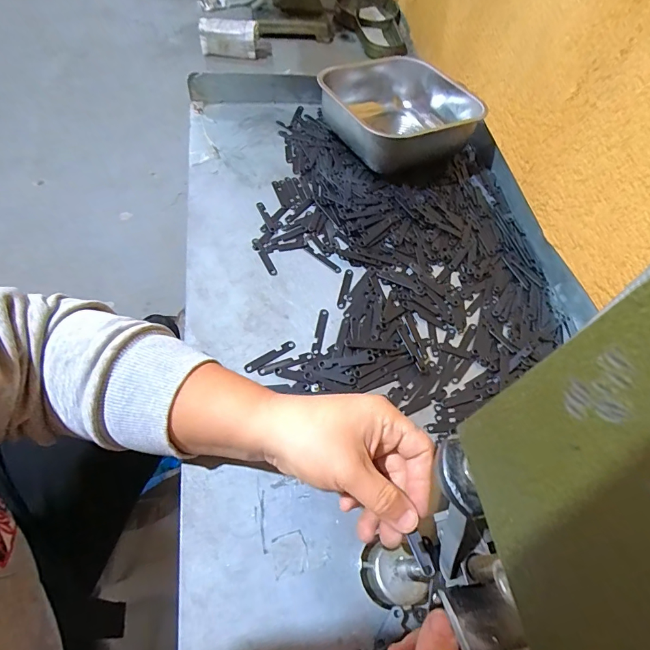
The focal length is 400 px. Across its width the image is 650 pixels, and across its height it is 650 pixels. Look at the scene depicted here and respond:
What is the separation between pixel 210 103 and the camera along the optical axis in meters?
0.559

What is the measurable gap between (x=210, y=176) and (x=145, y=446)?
13.38 inches

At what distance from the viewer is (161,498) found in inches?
21.94

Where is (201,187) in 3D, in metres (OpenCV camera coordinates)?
(-0.148, -0.166, 0.482)

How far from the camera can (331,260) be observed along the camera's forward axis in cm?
43.9

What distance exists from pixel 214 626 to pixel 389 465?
156mm

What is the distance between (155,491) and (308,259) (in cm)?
39.9

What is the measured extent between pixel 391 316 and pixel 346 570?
0.732ft

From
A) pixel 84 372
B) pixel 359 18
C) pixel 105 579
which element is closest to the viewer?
pixel 84 372

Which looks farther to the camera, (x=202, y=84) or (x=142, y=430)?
(x=202, y=84)

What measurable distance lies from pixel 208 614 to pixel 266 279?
282mm

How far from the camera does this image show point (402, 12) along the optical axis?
89.35 inches

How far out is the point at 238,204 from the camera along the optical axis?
18.50 inches

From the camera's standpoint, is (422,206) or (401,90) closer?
(422,206)

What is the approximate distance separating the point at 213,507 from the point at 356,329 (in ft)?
0.648

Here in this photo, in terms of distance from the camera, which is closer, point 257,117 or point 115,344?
point 115,344

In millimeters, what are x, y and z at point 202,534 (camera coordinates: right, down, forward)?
(-88, 151, 290)

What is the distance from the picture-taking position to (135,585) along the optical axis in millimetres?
511

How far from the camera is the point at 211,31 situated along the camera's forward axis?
77.81 inches

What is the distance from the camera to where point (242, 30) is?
6.405 feet

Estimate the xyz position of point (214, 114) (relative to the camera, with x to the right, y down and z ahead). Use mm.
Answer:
(-153, -292, 555)

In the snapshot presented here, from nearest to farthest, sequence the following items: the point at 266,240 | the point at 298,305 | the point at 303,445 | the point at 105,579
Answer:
the point at 303,445 < the point at 298,305 < the point at 266,240 < the point at 105,579

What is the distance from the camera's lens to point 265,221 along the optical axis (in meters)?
0.457
